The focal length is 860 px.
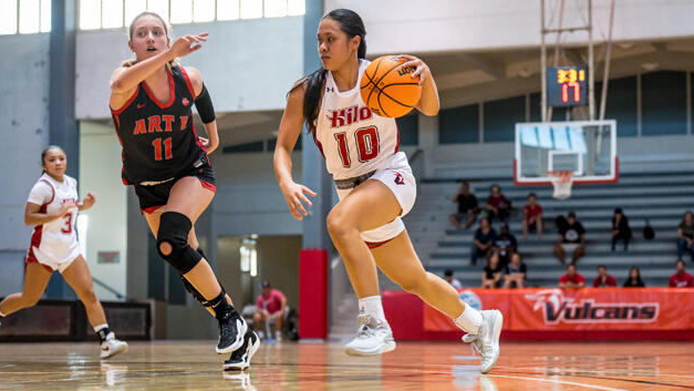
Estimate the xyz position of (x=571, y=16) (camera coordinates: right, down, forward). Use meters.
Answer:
(4.02, -3.20, 15.35)

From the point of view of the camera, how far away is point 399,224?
4302mm

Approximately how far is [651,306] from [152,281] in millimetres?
12162

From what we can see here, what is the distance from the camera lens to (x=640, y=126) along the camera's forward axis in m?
22.3

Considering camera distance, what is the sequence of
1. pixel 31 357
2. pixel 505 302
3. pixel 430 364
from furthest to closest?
pixel 505 302, pixel 31 357, pixel 430 364

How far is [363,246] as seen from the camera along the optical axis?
400cm

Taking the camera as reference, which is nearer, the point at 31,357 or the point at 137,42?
the point at 137,42

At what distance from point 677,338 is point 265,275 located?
16.1 metres

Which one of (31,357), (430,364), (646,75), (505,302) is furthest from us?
(646,75)

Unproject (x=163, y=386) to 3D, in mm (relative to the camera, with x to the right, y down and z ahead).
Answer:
(-719, 745, 3358)

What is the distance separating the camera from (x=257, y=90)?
1755cm

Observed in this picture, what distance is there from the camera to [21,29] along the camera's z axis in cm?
1871

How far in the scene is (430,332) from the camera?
14864 mm

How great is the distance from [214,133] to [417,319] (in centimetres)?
1027

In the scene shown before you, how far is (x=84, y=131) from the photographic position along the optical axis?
19875 millimetres

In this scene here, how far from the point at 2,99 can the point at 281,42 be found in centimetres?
647

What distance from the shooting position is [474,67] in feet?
64.7

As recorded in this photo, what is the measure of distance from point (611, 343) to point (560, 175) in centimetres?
278

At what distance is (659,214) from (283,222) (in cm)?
949

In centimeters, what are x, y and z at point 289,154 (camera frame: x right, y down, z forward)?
(-29, -21, 434)

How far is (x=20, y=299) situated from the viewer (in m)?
7.10

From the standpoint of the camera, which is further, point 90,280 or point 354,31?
point 90,280

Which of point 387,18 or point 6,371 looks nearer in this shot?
point 6,371
